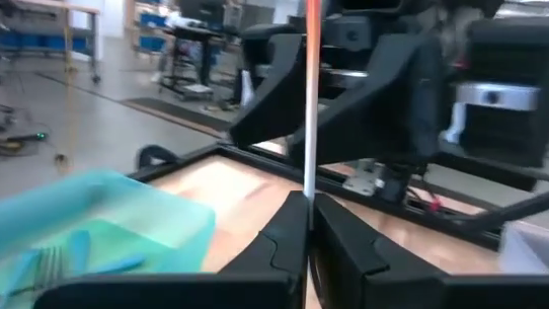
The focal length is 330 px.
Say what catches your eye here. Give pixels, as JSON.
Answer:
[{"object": "red handle", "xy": [308, 196]}]

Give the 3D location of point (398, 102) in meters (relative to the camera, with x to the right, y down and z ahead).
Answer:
(0.059, -0.025, 0.154)

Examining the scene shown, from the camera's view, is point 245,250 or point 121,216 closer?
point 245,250

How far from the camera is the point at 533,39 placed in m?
0.123

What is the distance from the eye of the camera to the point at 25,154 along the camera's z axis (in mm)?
2342

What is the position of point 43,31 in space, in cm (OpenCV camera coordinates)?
(-265.9, -140.9, 376.1)

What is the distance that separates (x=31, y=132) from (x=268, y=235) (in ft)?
10.749

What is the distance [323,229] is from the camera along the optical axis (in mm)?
86

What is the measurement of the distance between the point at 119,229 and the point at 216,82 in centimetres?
486.7

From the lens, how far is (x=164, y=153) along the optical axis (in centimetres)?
58.8

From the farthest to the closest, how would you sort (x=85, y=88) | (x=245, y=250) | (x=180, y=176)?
(x=85, y=88), (x=180, y=176), (x=245, y=250)

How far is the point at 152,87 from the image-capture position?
4.860 m

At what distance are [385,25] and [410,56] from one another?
0.045 meters

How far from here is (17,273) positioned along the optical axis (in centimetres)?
32.5

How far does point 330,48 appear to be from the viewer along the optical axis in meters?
0.195

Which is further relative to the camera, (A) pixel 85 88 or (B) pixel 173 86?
(B) pixel 173 86

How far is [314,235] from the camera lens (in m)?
0.093

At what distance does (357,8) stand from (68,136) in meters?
3.144
